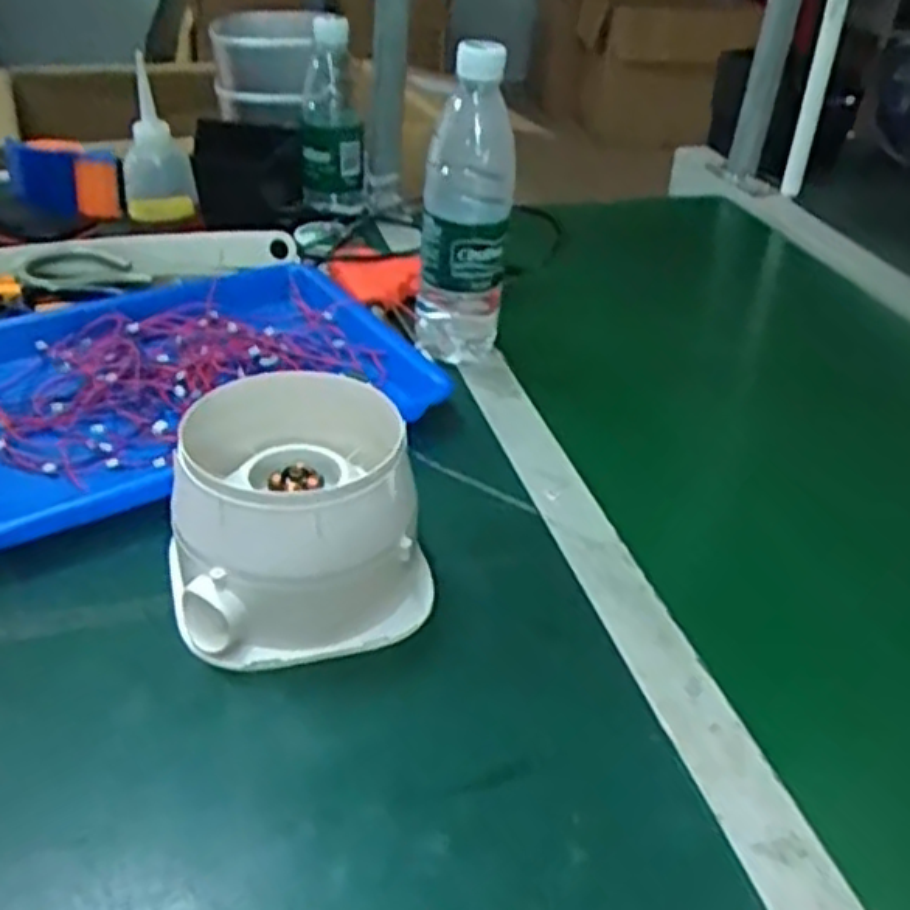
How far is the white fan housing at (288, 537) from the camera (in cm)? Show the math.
Edge pixels: (301, 370), (301, 665)
Actual size ≈ 15.9 cm
Size in pixels = 665 − 370 = 295 px
Focal length ≈ 950 px
Distance from the camera = focal length × actual size / size in pixels = 950 × 15.9 / 295 = 51.2 cm
